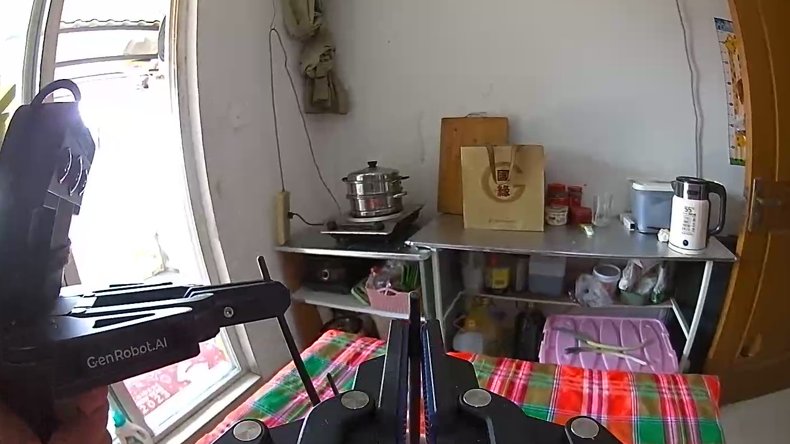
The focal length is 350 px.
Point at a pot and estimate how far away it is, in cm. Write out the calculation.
Pixel: (377, 193)
Endpoints: (347, 191), (402, 186)
Size in the image = √((402 - 347)² + (191 - 186)²) = 55 px
Real size ≈ 23.4 cm
Depth = focal length · real size / size in the image = 350 · 23.4 / 55 = 148.9 cm
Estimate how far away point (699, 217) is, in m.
0.800
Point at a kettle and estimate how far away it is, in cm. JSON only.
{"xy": [688, 228], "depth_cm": 83.0}
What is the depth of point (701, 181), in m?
0.789
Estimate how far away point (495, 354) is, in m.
1.556
